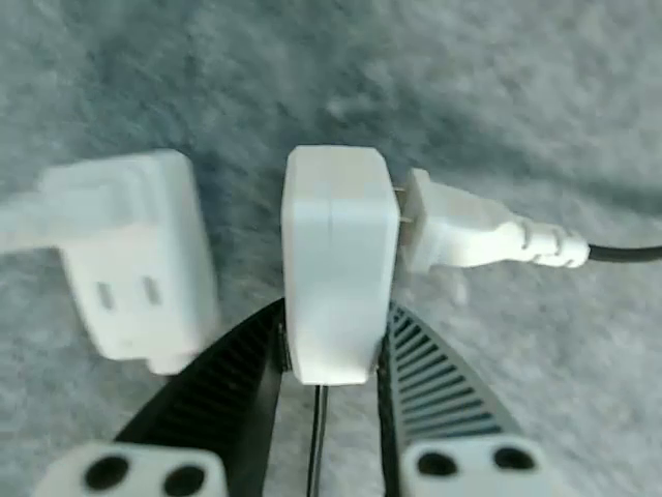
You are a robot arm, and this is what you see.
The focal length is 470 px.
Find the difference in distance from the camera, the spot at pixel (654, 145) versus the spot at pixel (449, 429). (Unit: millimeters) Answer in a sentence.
The spot at pixel (654, 145) is farther from the camera than the spot at pixel (449, 429) by 53 mm.
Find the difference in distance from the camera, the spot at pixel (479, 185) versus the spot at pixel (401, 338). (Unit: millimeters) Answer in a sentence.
The spot at pixel (479, 185) is farther from the camera than the spot at pixel (401, 338) by 40 mm.
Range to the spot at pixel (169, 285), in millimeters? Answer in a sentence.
Along the camera's viewing axis, the spot at pixel (169, 285) is 139 mm out.
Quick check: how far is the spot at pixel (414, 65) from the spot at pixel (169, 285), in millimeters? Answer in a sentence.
The real-world distance between the spot at pixel (414, 65) and the spot at pixel (169, 285) is approximately 100 mm.
